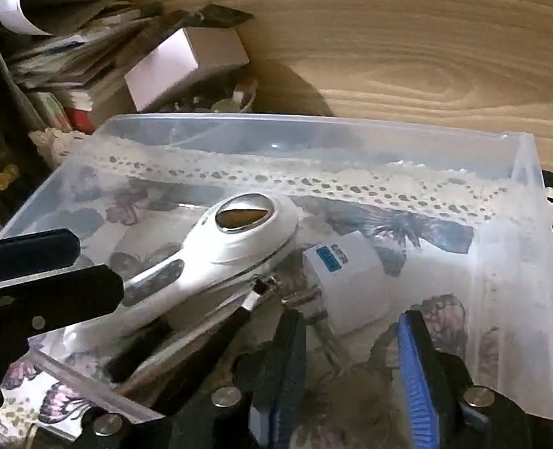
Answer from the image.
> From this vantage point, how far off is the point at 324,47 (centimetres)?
Estimated at 27.8 cm.
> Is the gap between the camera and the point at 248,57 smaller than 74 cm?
Yes
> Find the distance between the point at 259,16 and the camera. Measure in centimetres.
About 28.2 cm.
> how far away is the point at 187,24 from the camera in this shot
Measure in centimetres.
I'd say 25.4 cm.
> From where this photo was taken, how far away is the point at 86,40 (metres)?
Looks like 0.242 m.
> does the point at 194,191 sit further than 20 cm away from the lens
Yes
